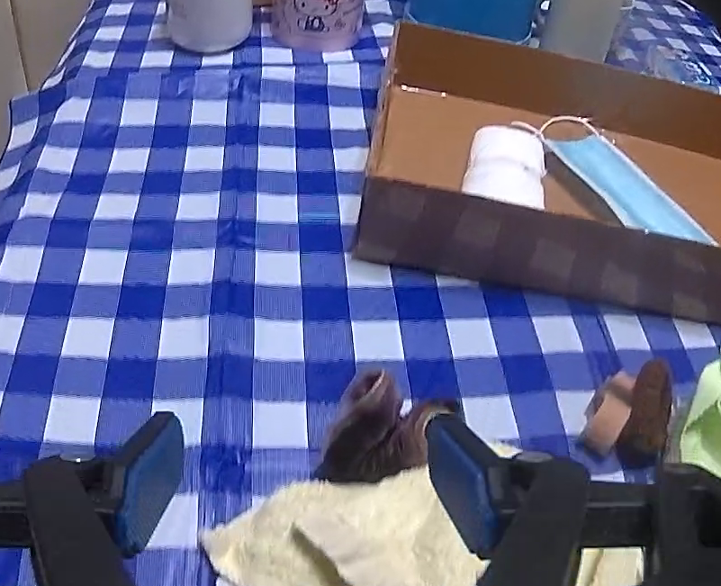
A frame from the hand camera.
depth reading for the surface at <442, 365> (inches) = 15
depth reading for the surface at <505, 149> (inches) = 19
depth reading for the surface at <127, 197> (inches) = 17
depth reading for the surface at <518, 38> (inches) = 24
